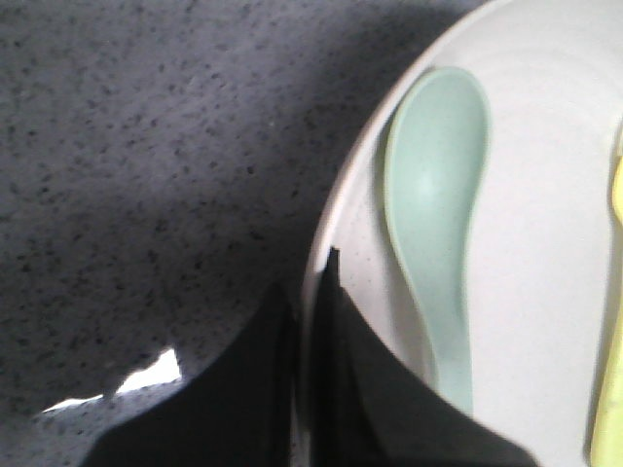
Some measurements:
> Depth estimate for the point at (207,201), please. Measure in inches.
about 6.8 in
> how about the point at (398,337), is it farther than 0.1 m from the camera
yes
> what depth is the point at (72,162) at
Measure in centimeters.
about 15.4 cm
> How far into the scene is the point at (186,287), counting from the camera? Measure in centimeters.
about 16.7 cm
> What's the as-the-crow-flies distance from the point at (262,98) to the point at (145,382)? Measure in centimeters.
about 10.9 cm
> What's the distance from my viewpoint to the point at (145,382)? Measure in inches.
about 6.3 in
